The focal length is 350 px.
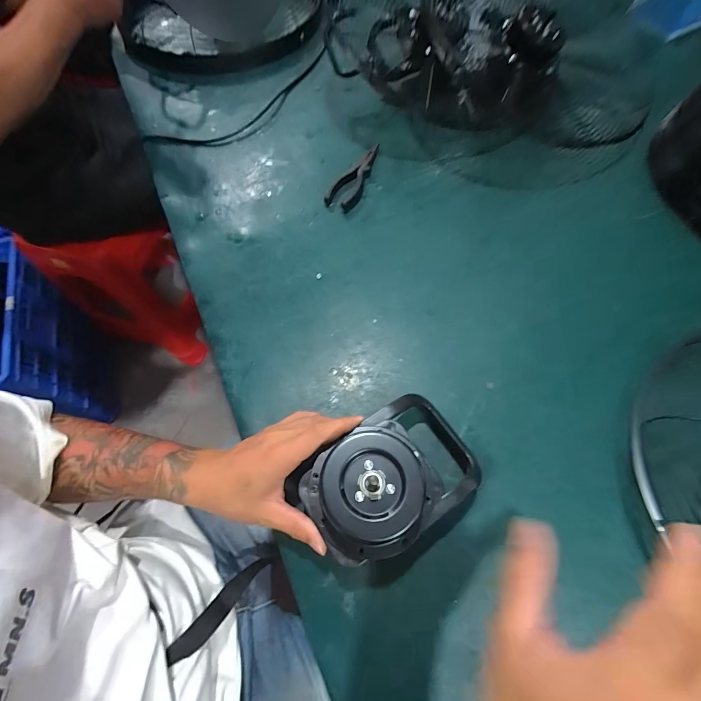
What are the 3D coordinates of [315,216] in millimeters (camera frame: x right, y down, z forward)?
(-54, -207, 544)

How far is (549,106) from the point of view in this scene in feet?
1.967

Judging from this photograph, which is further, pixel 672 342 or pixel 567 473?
pixel 672 342

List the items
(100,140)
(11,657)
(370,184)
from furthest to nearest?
(100,140) → (370,184) → (11,657)

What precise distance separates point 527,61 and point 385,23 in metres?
0.244

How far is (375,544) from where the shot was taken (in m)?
0.303

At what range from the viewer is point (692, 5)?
0.665 meters

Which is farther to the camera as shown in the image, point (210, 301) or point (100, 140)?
point (100, 140)

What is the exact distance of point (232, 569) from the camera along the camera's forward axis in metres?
0.476

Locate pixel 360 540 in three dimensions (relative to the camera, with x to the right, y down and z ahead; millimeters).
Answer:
(9, 165, 304)

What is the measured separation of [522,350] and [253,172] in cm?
49.0

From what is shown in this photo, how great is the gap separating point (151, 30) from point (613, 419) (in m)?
1.154

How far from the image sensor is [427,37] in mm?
559

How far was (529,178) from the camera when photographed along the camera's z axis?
54.2cm

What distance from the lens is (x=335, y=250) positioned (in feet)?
1.687

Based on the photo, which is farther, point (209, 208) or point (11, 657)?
point (209, 208)

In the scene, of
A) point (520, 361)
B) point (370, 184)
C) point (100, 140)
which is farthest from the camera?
point (100, 140)

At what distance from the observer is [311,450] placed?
325mm

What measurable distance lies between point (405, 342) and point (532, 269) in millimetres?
205

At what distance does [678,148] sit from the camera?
55.2 cm

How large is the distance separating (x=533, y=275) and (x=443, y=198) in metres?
0.183

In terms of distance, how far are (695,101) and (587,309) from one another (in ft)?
1.337

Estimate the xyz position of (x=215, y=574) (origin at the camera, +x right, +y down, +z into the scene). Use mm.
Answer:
(-169, 280, 438)
